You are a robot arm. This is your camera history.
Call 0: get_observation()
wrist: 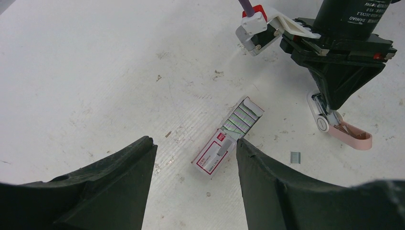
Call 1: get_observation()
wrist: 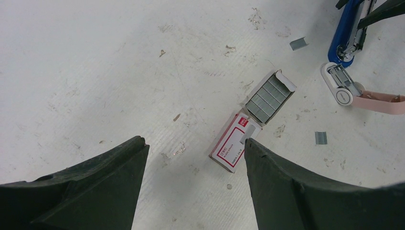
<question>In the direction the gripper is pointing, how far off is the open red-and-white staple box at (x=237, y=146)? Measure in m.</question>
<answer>0.049</answer>
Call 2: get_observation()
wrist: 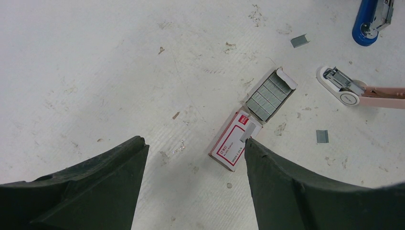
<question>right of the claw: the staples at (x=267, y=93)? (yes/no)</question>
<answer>Yes</answer>
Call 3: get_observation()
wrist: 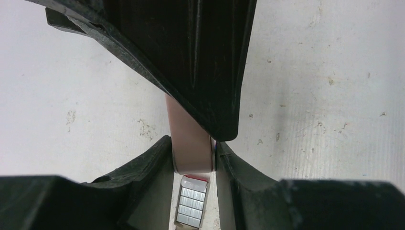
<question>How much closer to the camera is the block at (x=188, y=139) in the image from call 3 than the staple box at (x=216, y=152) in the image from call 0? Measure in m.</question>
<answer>0.184</answer>
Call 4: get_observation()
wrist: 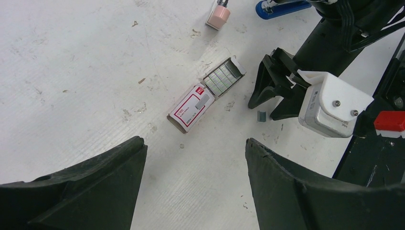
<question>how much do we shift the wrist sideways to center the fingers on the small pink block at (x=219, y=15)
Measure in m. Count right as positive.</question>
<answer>+0.027</answer>
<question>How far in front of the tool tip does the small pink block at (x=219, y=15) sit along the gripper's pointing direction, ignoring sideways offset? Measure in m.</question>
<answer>0.208</answer>
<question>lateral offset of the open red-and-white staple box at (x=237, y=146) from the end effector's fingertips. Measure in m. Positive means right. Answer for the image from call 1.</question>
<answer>+0.048</answer>
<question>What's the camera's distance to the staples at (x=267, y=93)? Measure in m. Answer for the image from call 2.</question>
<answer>0.278</answer>
